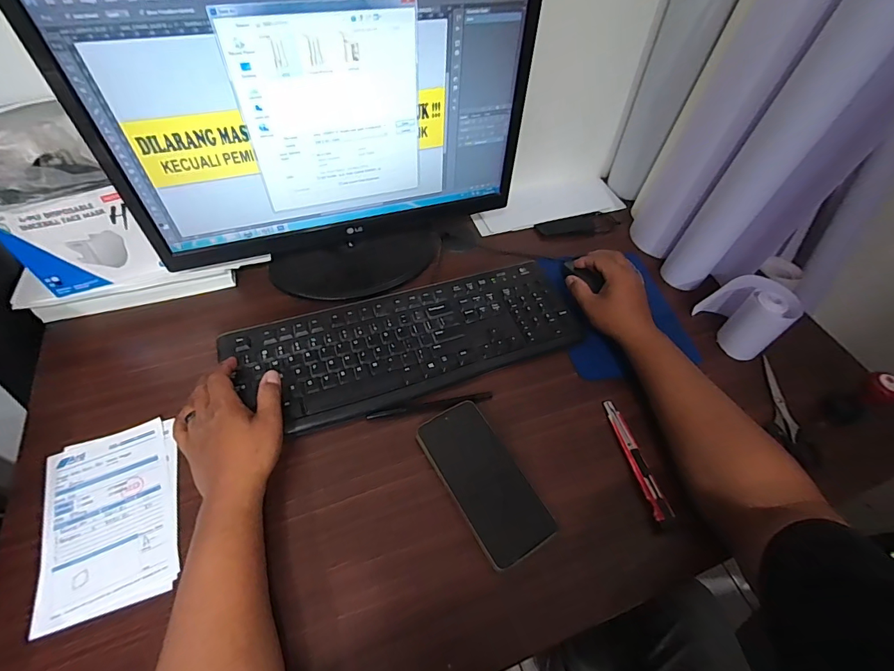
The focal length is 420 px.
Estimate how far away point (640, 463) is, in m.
0.46
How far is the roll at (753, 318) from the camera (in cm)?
55.6
